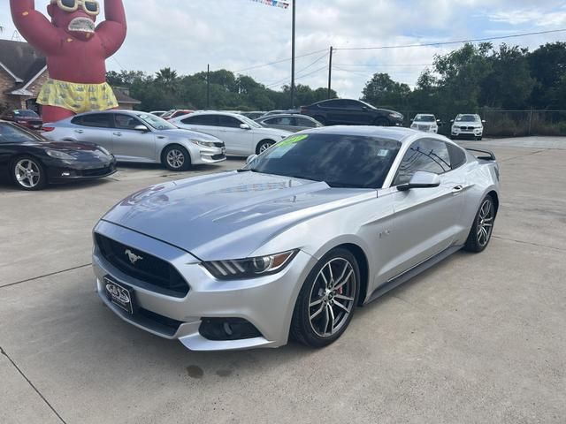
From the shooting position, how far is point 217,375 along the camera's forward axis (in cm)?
263

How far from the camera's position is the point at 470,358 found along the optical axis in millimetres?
2852

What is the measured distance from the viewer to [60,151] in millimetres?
7855

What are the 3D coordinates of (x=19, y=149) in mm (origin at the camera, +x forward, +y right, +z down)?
(7609, -4629, -1093)

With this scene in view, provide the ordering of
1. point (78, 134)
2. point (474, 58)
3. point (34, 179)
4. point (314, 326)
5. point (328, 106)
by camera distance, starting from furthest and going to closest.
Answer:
point (474, 58) → point (328, 106) → point (78, 134) → point (34, 179) → point (314, 326)

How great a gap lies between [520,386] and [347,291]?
117cm

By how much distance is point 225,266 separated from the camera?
2.46 m

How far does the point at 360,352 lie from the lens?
2895mm

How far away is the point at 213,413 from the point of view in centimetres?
230

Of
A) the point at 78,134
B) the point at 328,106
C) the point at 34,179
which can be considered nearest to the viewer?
the point at 34,179

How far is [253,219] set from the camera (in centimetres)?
272

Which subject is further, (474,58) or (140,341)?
(474,58)

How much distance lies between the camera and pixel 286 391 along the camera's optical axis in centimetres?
249

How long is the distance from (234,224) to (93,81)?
16.2m

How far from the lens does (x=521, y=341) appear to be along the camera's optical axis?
3.06m

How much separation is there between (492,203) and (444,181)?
133 cm

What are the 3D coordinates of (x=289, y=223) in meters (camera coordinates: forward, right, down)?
(2.70, 0.04, 0.07)

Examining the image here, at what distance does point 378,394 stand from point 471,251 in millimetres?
2965

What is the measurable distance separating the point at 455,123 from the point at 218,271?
27422 millimetres

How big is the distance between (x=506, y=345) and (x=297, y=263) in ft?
5.39

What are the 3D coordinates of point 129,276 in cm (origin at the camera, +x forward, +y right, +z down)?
(274, -97, 41)

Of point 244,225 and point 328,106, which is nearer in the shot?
point 244,225

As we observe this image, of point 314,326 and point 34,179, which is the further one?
point 34,179
